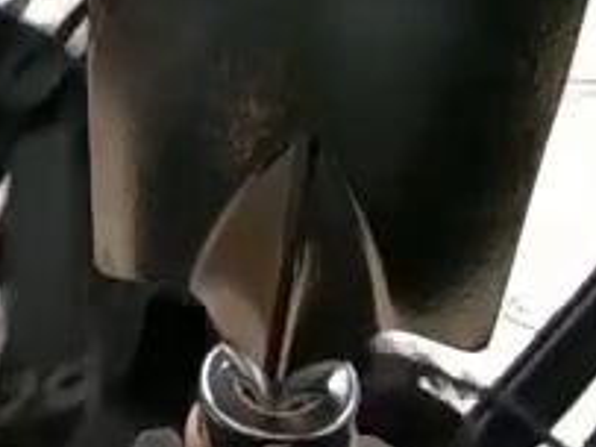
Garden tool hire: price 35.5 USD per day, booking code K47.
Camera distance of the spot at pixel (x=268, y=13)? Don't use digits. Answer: Eight centimetres
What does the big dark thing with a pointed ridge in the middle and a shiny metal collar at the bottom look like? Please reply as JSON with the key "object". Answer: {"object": "the blade of a shovel or trowel"}
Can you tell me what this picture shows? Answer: It shows a close-up of a dark metal blade, like that of a shovel or trowel, joined to a shiny metal collar, with dark shapes and bright white areas around it.
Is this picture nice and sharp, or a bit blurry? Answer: It is rather blurry, with little fine detail.
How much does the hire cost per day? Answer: 35.5 USD
